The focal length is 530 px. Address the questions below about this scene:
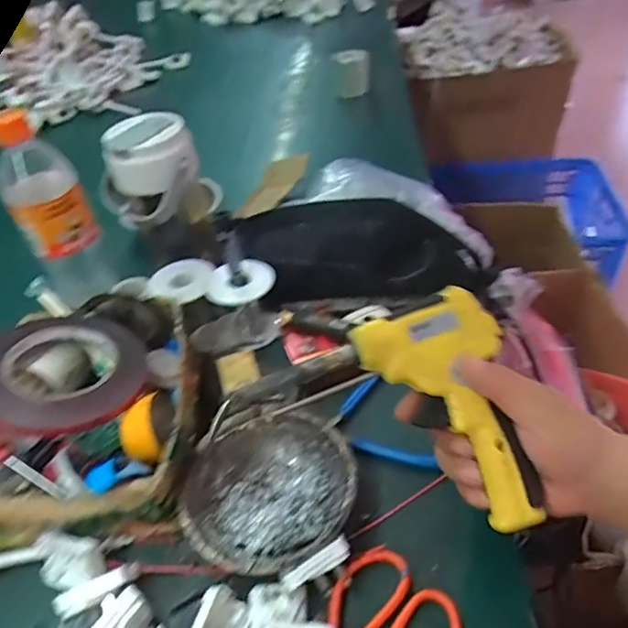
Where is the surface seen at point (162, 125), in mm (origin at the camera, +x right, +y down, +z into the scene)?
(-145, -181, 513)

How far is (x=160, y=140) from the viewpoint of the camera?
0.501 meters

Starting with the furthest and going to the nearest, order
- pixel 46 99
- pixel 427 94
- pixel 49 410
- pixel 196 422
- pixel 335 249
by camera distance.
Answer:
1. pixel 427 94
2. pixel 46 99
3. pixel 335 249
4. pixel 196 422
5. pixel 49 410

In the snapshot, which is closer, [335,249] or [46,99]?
[335,249]

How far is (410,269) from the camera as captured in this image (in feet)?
1.804

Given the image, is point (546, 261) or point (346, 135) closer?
point (346, 135)

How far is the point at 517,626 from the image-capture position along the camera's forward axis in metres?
0.347

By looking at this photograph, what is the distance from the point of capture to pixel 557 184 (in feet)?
5.292

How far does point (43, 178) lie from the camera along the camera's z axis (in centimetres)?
46.5

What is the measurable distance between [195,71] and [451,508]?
40.44 inches

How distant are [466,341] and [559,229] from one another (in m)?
0.966

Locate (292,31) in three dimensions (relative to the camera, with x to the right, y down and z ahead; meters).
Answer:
(-0.054, -0.708, 1.339)

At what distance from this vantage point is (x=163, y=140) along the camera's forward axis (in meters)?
0.502

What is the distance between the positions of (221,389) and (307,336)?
9.5cm

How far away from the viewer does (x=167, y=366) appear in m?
0.466

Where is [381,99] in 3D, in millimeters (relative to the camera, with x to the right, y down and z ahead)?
(123, -391, 973)

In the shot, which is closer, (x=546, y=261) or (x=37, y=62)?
(x=37, y=62)

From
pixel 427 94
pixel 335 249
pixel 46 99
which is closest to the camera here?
pixel 335 249

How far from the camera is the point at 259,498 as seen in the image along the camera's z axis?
0.401m

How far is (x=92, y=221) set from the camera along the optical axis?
49.8 centimetres

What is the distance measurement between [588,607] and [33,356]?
2.888 ft

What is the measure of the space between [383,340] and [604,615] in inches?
30.82

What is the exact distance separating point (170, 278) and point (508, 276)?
0.348m
